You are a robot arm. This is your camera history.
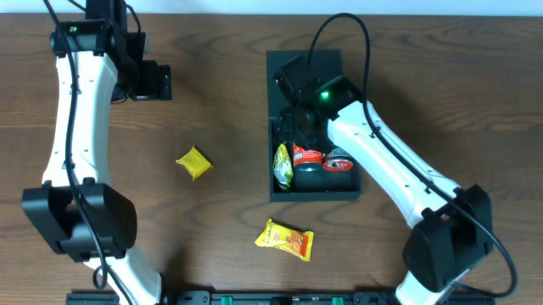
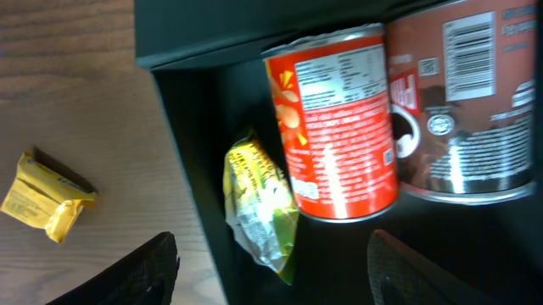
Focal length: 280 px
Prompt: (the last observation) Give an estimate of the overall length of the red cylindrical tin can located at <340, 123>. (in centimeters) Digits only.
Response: 9.9

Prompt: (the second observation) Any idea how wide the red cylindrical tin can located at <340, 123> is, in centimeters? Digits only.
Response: 6.1

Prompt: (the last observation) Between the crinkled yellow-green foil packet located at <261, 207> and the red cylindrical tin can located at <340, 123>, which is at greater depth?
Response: crinkled yellow-green foil packet

